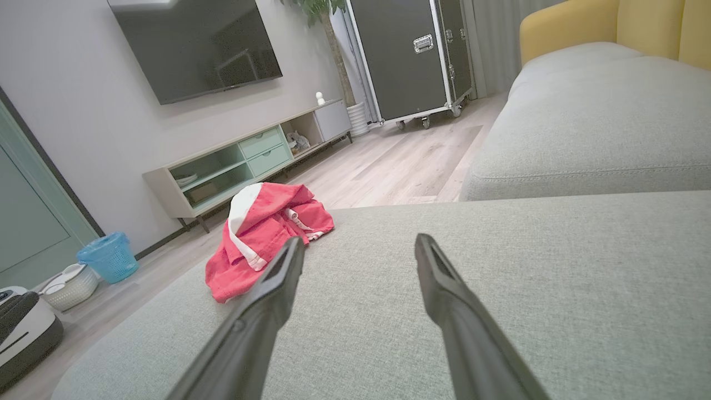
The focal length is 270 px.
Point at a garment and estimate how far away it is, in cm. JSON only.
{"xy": [278, 213], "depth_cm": 41.6}
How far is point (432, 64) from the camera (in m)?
2.255
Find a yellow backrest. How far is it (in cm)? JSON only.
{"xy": [647, 17], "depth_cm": 113.7}
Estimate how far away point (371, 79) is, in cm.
256.3
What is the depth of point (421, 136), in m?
2.341
